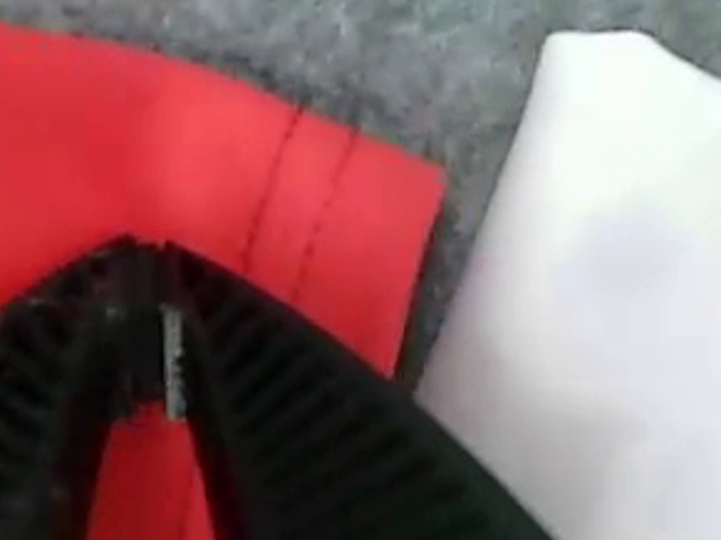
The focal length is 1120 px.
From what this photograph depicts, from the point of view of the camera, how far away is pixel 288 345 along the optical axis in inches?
4.45

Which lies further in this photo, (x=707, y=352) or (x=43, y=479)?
(x=707, y=352)

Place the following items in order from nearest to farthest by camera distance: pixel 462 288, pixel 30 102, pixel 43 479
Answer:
pixel 43 479 < pixel 30 102 < pixel 462 288

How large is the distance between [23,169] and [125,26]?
0.02 metres

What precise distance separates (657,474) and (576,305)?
23mm

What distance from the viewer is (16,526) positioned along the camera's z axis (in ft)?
0.29

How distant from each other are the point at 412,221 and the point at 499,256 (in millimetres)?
11

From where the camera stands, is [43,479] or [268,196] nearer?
[43,479]

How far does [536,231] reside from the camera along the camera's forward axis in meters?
0.13

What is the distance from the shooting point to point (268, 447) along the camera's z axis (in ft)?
0.33

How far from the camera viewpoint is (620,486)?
0.14 m

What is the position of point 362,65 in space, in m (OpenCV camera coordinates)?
(0.000, -0.023, 0.126)

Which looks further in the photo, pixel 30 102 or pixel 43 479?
pixel 30 102

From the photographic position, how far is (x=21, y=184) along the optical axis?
11.8 centimetres

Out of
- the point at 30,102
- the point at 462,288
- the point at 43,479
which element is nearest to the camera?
the point at 43,479

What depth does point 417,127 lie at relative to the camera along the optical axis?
0.427 ft

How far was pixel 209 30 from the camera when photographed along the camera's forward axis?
4.76 inches

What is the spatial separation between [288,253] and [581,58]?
1.52 inches

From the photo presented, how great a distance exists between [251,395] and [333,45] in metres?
0.04

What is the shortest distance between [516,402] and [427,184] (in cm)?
2.7

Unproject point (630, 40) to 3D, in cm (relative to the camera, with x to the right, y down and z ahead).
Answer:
(2.9, -2.5, 12.4)

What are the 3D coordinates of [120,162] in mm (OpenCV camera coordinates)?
(-26, -12, 120)

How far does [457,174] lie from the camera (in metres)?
0.13
